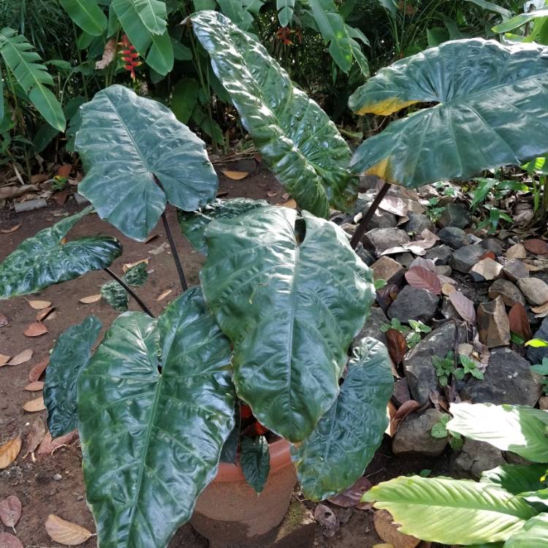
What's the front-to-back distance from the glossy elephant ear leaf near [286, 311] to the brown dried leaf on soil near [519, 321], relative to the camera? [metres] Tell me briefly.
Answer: Around 0.69 meters deeper.
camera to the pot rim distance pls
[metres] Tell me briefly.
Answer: 1.63 meters or so.
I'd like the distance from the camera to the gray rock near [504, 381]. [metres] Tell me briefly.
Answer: Depth: 1.95 meters.
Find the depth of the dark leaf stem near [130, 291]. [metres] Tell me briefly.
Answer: Looks like 1.74 meters.
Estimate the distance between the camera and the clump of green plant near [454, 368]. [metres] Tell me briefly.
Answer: Estimated at 1.99 meters.
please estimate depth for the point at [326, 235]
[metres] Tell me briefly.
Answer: Depth: 1.45 meters.
